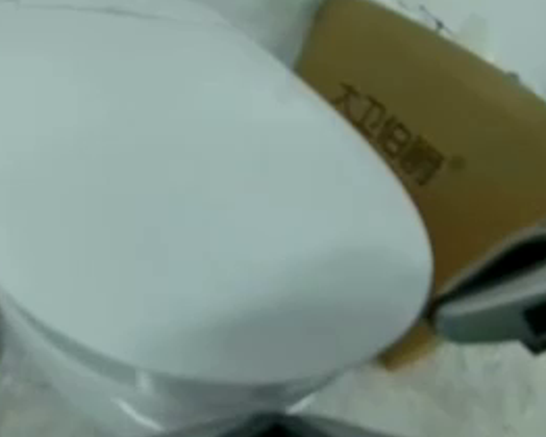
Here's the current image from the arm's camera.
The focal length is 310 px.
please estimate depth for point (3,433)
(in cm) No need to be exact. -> 32 centimeters.
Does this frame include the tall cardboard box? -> Yes.
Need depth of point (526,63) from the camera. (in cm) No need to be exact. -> 153 centimeters.
